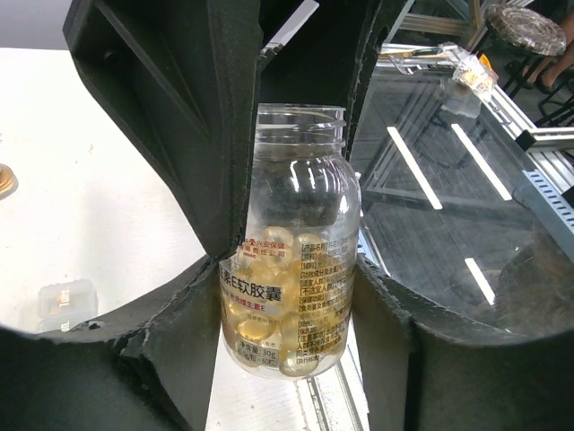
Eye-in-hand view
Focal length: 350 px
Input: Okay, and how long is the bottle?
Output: 8.9 cm
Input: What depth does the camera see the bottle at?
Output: 11.0 cm
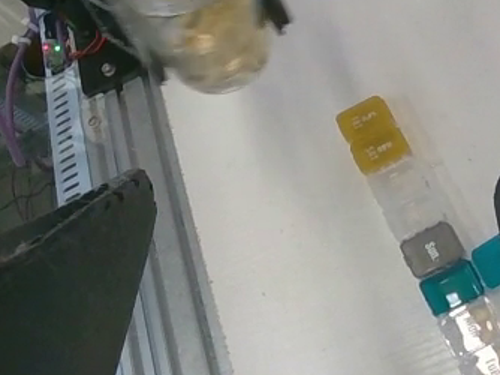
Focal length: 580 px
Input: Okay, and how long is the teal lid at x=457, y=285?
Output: 3.8 cm
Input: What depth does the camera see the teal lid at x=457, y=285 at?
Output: 39.0 cm
